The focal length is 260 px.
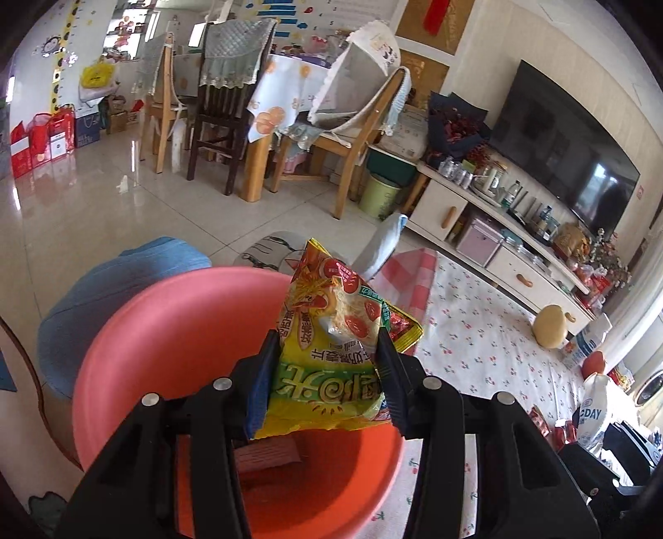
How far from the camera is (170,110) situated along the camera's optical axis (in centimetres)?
105.2

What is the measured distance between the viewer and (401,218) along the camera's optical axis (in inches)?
18.33

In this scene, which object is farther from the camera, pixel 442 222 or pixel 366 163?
pixel 366 163

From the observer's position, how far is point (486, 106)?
109.8 cm

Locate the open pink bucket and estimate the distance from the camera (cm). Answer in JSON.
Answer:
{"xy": [166, 332], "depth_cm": 17.6}

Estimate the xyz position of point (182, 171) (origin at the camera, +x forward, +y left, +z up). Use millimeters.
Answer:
(1370, 940, 647)

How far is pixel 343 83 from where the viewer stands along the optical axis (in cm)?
101.9

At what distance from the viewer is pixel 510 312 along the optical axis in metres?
0.39

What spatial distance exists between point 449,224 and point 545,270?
740 millimetres

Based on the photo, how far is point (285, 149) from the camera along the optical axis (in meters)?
1.28

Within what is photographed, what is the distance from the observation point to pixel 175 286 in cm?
17.2

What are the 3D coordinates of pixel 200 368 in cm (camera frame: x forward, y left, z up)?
(22.3, 13.0, -10.0)

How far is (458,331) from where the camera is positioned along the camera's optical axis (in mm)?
304

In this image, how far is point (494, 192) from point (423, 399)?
1.56 meters

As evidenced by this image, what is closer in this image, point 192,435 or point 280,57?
point 192,435

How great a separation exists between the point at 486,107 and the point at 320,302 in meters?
1.73

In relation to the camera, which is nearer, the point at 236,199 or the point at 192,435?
the point at 192,435

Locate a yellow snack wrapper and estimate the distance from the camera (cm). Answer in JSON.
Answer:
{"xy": [336, 340], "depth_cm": 10.4}

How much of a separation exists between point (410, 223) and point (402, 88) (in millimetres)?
774
